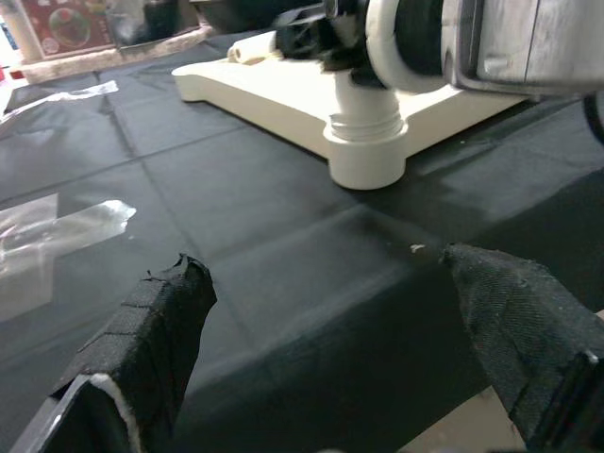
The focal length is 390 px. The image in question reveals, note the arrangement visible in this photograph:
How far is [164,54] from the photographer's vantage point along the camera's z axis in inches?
43.47

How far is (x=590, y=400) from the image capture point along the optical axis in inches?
2.43

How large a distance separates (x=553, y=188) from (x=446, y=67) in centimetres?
13.9

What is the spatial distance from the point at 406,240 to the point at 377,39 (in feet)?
0.34

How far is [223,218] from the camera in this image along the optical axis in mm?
260

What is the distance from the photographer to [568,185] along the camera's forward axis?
231 millimetres

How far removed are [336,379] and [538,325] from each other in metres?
0.12

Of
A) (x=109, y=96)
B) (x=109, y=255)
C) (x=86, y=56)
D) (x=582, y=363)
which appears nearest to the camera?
(x=582, y=363)

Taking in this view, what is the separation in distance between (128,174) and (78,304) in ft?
0.54

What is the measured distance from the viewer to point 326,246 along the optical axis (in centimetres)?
21.9

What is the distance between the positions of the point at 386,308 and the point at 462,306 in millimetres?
88

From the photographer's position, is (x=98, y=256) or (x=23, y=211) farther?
(x=23, y=211)

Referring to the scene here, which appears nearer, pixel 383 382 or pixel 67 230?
pixel 383 382

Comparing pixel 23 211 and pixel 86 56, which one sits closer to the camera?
pixel 23 211

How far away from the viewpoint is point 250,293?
19.7cm

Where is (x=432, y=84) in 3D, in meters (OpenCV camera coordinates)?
(0.060, -0.069, 0.178)

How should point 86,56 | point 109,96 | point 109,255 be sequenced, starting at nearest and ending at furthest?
point 109,255
point 109,96
point 86,56

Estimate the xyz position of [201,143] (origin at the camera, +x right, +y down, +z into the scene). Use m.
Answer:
(-0.100, -0.086, 0.375)

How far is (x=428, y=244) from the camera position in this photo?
0.676 ft

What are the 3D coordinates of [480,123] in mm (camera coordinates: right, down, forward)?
(151, -92, 324)

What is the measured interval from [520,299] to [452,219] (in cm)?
15.4

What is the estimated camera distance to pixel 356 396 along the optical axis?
0.18 meters

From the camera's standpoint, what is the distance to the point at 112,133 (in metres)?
0.43
